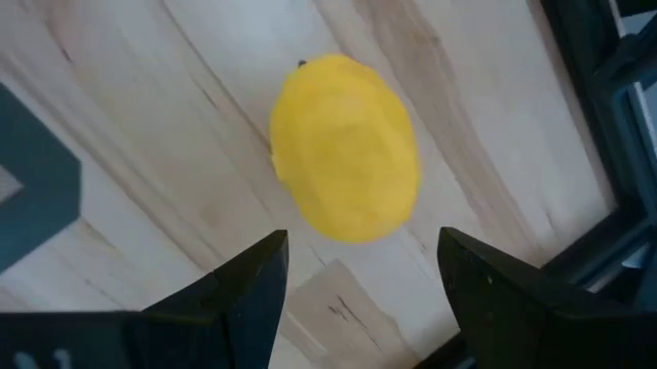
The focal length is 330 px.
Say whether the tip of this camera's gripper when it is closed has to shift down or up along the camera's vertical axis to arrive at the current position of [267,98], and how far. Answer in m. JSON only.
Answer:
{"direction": "up", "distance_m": 0.065}

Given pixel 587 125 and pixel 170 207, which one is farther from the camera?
pixel 587 125

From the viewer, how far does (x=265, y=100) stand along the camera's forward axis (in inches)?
6.86

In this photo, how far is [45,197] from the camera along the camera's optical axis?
16.1 centimetres

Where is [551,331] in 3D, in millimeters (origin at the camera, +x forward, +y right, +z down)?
(58, 38, 25)

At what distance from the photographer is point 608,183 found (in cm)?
24.0

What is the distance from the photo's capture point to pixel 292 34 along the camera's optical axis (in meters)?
0.169

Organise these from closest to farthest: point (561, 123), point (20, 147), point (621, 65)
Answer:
point (20, 147) → point (621, 65) → point (561, 123)

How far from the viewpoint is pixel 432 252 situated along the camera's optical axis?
222mm

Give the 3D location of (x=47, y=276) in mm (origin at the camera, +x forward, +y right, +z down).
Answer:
(170, -147, 46)

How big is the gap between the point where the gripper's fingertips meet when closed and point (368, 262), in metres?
0.108

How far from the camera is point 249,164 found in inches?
7.09

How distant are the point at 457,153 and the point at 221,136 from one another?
0.140m

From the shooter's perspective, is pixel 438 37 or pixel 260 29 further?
pixel 438 37

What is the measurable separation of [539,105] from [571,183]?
66 millimetres

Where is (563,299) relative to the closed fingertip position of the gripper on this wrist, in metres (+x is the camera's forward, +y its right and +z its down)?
(-0.047, 0.033, 0.003)

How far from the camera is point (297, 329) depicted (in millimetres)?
212

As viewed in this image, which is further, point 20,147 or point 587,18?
point 587,18

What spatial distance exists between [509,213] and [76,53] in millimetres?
264

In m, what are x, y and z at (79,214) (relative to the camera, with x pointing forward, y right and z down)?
(0.167, -0.128, 0.014)

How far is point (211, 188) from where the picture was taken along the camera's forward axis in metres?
0.178

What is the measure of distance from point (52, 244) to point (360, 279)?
169 mm

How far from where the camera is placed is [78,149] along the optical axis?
160 mm

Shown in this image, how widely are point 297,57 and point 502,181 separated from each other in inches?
6.06

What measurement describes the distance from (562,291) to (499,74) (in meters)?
0.172

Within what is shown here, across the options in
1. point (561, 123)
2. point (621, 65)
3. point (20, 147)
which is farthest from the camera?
point (561, 123)

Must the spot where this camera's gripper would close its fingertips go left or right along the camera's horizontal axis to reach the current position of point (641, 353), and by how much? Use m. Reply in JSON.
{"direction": "right", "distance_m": 0.030}
